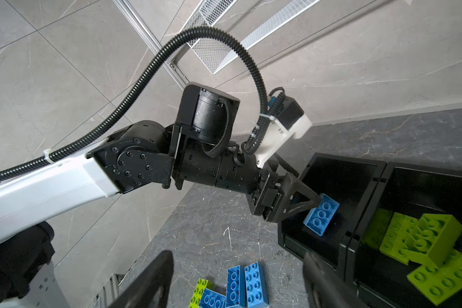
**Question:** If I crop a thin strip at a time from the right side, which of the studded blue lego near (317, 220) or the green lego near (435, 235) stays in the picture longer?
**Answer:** The studded blue lego

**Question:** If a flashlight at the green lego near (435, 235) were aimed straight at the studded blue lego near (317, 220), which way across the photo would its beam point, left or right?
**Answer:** Left

